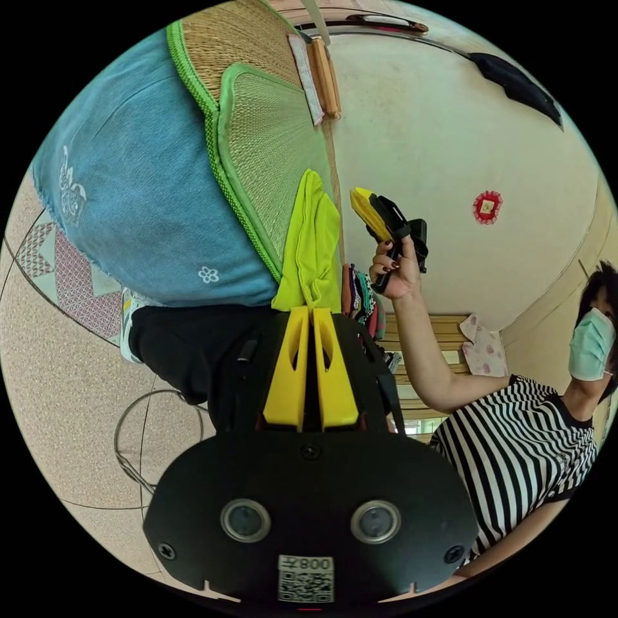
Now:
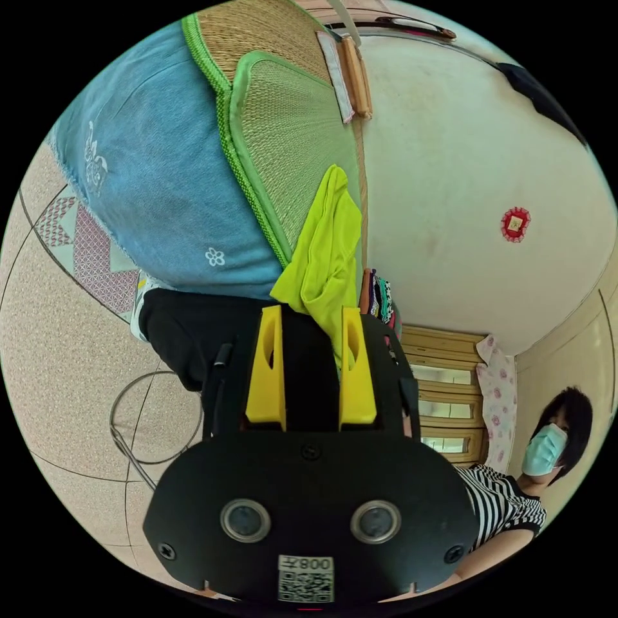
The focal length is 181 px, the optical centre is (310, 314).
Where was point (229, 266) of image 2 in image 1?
[223, 282]
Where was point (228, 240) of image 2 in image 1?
[221, 258]
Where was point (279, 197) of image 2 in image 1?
[265, 212]
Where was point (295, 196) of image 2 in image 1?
[278, 208]
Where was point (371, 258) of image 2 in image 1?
[348, 253]
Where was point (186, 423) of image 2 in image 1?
[189, 440]
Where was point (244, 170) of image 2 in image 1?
[234, 192]
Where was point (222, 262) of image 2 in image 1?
[216, 278]
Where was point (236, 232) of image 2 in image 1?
[229, 249]
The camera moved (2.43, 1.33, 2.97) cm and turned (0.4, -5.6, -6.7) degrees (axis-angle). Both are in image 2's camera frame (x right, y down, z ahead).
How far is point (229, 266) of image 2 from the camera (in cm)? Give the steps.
Match in image 1: (223, 282)
Lens distortion: too large to triangulate
Estimated depth ≈ 33.0 cm
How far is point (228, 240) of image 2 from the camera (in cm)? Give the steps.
Match in image 1: (221, 258)
Lens distortion: too large to triangulate
Estimated depth ≈ 28.1 cm
